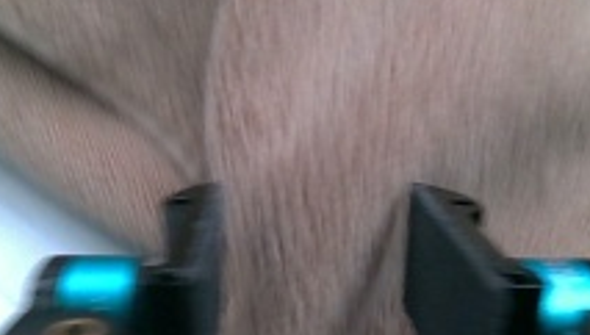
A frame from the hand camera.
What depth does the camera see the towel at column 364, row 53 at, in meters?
0.125 metres
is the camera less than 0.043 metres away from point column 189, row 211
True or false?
False
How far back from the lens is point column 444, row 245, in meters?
0.092 metres
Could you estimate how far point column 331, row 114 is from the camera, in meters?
0.116 metres
